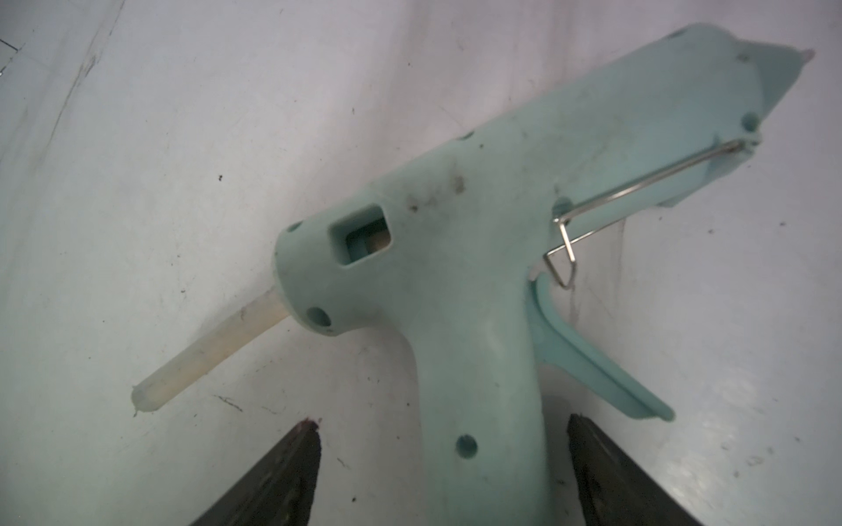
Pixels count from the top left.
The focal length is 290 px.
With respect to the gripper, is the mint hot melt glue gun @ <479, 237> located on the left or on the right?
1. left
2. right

2.

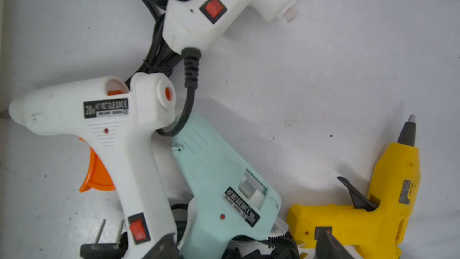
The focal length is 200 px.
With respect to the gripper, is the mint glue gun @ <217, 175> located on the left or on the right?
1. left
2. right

1.

